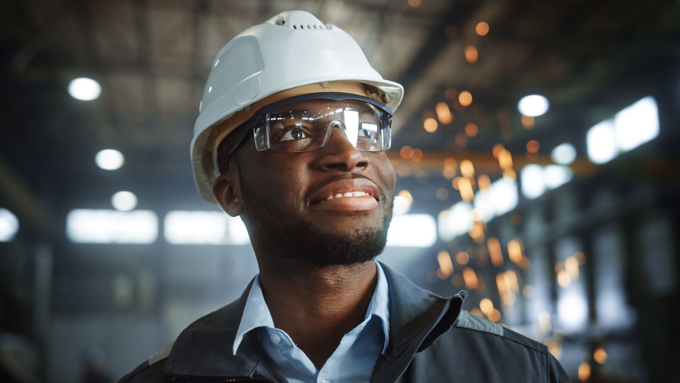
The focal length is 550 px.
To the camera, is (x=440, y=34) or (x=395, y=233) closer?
(x=440, y=34)

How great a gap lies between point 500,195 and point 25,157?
13.0 metres

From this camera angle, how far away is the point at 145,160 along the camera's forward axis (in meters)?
16.4

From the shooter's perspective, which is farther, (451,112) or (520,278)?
(520,278)

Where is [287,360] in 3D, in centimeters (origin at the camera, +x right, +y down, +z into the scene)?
(-15, 47, 155)

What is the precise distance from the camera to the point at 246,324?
62.4 inches

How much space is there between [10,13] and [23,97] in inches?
102

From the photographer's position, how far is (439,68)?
1058cm

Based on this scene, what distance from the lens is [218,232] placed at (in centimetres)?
1773

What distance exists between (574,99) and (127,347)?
1372 cm

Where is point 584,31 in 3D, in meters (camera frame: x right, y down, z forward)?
(4.27, -2.80, 9.62)

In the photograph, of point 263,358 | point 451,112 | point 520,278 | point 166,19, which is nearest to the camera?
point 263,358

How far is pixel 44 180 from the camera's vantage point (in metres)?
15.9

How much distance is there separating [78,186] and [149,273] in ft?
11.4

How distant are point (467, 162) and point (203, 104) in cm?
609

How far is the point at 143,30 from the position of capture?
9711 mm

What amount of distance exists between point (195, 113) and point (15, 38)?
4.20m

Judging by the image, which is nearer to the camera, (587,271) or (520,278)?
(587,271)

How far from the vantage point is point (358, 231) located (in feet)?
5.05

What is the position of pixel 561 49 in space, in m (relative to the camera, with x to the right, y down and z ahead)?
(4.09, -2.62, 10.19)

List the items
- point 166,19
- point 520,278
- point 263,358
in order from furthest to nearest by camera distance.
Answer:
point 520,278, point 166,19, point 263,358

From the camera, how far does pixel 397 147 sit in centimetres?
1190

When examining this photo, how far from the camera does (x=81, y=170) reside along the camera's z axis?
53.1 ft
